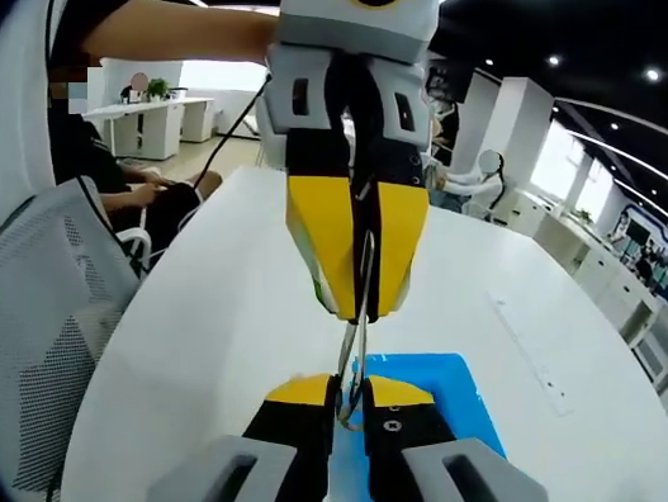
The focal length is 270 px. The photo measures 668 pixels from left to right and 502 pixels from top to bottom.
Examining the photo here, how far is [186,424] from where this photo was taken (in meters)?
0.168

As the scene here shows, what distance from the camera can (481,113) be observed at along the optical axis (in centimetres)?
371.3

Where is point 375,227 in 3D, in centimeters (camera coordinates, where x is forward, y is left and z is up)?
(9.0, -1.4, 0.8)

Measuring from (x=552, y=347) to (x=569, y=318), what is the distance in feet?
0.661

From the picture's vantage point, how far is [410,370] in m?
0.239

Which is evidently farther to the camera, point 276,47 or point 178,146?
point 178,146

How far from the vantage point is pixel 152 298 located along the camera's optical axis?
0.881 ft

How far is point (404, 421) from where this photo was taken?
69 mm

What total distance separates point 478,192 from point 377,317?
2328mm

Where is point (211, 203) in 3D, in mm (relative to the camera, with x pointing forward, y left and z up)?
(501, 251, 97)

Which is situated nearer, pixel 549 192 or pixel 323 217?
pixel 323 217

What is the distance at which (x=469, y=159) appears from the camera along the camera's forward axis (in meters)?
4.101

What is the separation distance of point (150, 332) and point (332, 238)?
264mm

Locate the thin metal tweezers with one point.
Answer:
[349, 344]

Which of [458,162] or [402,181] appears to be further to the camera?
[458,162]

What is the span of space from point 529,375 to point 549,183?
16.982 feet

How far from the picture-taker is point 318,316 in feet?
1.059

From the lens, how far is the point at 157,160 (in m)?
2.743
